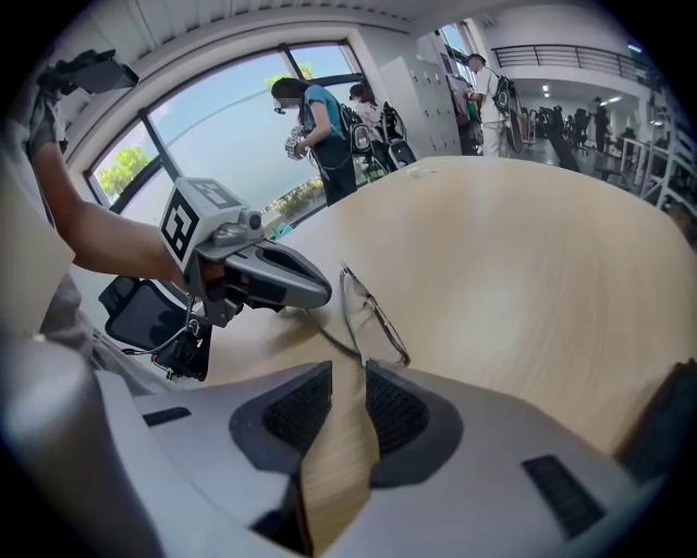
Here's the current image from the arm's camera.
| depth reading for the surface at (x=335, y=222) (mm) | 404 |
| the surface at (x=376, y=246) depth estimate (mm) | 266 |
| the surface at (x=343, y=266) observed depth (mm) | 260 |
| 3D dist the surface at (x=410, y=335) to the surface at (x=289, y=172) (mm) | 2217 |
